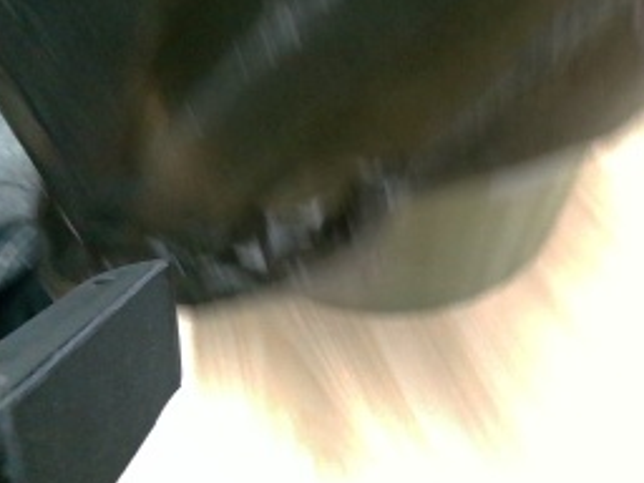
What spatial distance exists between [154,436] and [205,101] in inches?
5.10

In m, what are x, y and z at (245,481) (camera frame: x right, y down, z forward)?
(-0.025, 0.079, 0.185)

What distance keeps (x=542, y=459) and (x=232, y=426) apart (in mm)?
107

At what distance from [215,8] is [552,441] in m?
0.166

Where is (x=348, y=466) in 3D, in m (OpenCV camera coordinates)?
(0.009, 0.075, 0.183)

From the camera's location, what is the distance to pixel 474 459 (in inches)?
7.03

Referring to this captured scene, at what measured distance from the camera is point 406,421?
190mm

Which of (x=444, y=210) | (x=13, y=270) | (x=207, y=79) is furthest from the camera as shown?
(x=13, y=270)

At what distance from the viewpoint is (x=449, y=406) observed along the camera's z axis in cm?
19.1

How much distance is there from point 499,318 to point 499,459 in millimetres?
55

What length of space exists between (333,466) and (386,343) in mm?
49

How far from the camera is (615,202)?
239 mm

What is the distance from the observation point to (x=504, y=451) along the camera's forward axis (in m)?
0.179

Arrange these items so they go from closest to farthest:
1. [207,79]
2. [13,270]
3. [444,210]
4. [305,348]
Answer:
[207,79] → [444,210] → [305,348] → [13,270]

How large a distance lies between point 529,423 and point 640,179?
0.139 meters

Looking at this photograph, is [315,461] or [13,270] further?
[13,270]

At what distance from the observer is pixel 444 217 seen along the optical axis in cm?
17.4

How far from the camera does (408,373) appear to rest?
201mm

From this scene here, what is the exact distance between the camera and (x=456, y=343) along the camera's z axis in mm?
206

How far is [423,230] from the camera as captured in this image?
0.585 ft

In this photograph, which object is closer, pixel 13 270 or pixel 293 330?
pixel 293 330

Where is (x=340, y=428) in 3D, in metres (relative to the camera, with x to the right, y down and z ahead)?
(0.007, 0.065, 0.191)
